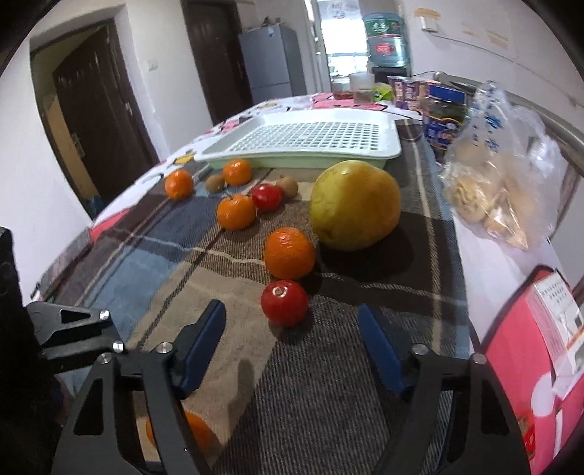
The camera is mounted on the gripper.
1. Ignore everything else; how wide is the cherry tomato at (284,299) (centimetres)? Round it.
3
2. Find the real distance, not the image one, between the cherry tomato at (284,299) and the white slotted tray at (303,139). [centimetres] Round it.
32
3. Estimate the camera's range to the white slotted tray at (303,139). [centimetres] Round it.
36
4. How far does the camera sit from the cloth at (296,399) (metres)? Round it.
0.10
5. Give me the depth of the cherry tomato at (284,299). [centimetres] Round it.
13
